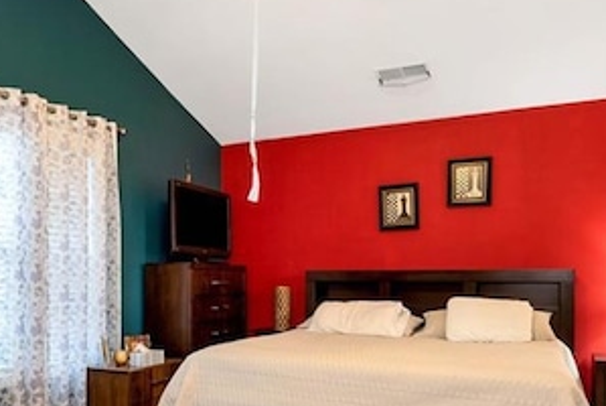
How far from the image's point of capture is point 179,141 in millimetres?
5136

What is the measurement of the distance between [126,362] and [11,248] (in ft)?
3.56

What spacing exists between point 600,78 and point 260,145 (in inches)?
108

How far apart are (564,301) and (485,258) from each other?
25.8 inches

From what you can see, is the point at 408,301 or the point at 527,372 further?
the point at 408,301

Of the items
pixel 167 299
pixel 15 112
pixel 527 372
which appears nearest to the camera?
pixel 527 372

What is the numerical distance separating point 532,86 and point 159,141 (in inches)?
114

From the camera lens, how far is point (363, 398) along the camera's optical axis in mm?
2663

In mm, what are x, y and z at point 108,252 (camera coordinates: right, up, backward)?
(-1418, -366, -4069)

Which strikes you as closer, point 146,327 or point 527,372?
point 527,372

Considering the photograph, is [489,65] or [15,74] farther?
[489,65]

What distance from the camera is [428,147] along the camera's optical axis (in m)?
5.06

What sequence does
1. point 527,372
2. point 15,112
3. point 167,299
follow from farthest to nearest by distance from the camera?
point 167,299 > point 15,112 > point 527,372

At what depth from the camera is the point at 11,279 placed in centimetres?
329

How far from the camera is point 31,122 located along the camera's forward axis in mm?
3502

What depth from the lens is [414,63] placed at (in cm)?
449

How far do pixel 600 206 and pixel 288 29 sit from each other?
2638 mm

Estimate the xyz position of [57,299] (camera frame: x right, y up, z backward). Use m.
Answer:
(-1.61, -0.63, -3.61)

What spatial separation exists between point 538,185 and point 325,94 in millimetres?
1805

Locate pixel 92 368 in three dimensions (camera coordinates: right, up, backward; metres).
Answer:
(-1.44, -1.13, -3.73)

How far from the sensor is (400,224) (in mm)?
5040

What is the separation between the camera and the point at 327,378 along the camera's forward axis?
2.76 meters

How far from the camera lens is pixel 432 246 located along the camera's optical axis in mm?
4965
